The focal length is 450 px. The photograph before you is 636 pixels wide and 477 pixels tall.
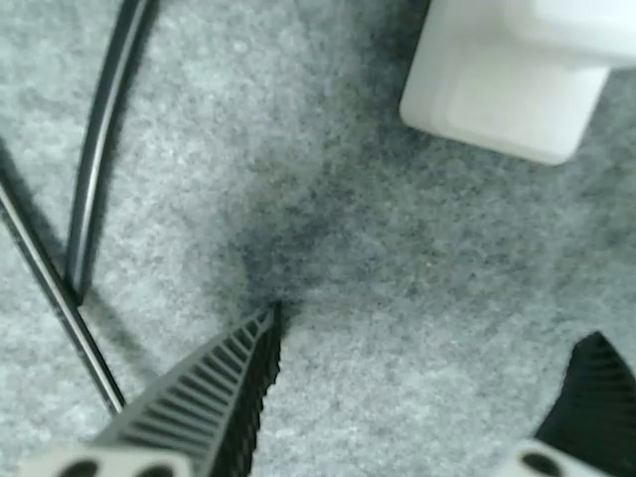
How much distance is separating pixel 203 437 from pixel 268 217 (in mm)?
49

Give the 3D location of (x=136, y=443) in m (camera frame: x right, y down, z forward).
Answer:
(-0.031, 0.035, 0.078)

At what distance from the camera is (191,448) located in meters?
0.078

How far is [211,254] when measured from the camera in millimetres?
109

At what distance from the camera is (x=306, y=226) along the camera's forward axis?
109mm

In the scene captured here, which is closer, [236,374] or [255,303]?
[236,374]

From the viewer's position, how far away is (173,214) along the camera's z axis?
0.103 m

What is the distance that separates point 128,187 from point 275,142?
0.033 meters

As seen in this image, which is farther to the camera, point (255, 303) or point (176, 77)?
point (255, 303)

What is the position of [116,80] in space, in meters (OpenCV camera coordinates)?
(-0.037, -0.030, 0.085)

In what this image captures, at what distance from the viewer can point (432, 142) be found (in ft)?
0.342

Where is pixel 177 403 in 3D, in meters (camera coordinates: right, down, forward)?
(-0.026, 0.031, 0.085)

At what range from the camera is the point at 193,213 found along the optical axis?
0.338 ft

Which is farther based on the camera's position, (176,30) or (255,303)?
(255,303)

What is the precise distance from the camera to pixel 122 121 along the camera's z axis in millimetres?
91

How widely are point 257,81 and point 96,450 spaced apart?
0.073 m

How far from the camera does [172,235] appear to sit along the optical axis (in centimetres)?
10.5

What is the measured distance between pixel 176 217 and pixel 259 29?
44 millimetres

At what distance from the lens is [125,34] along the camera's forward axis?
0.081 m

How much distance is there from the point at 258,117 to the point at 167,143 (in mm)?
20

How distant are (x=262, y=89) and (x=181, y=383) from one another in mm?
62
